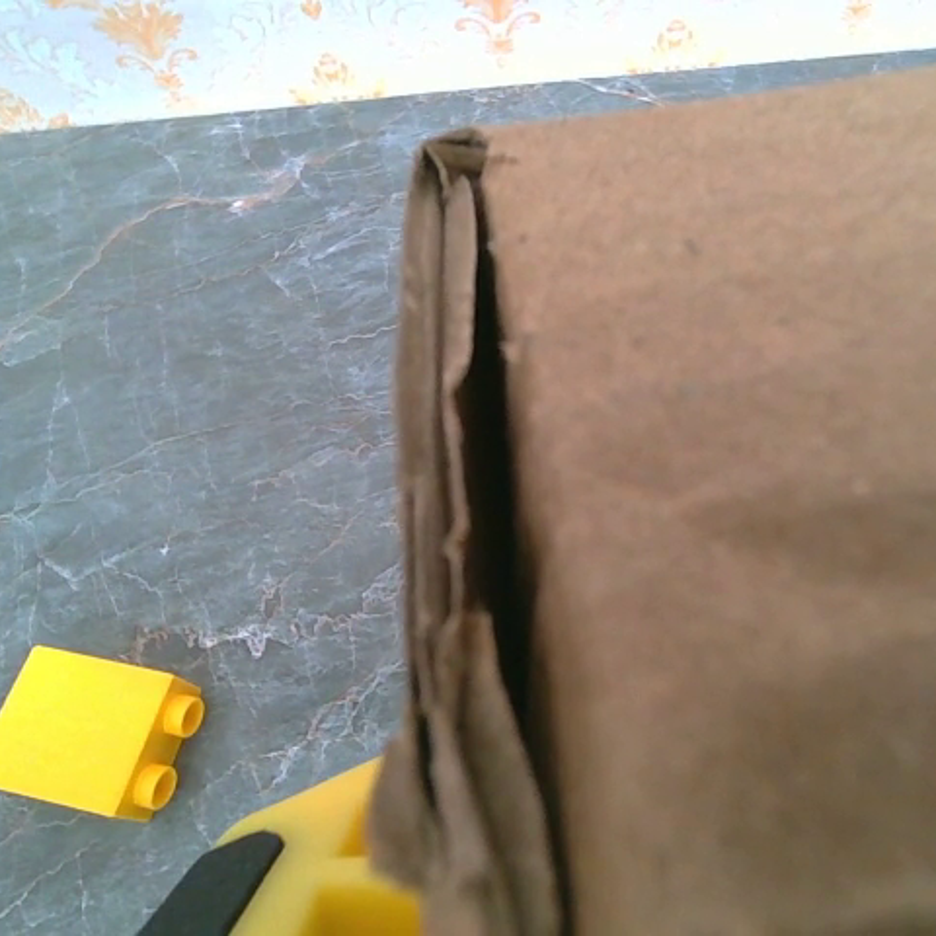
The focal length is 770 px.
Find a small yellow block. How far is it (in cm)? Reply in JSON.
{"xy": [86, 732], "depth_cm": 17.3}
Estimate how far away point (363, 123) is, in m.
0.295
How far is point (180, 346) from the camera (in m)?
0.247
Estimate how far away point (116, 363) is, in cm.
24.6
